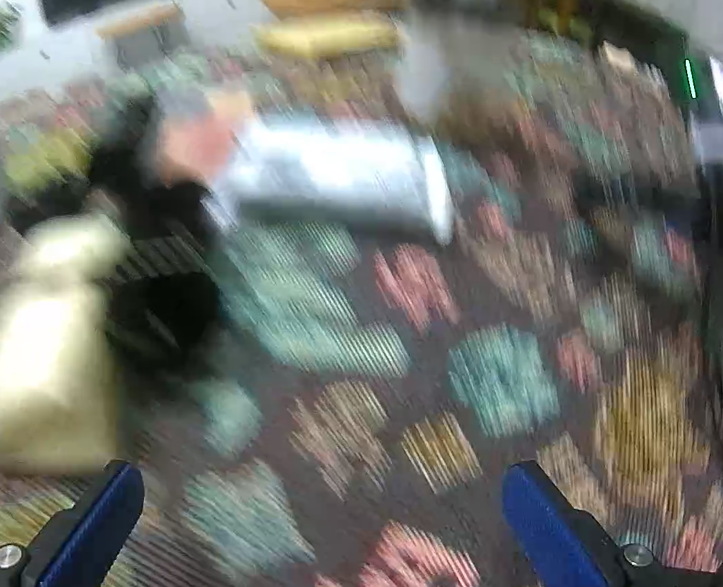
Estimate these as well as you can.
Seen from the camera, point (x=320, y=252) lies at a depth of 208 mm.
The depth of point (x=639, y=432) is 153 mm.
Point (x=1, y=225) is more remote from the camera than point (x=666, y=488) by 83 mm.
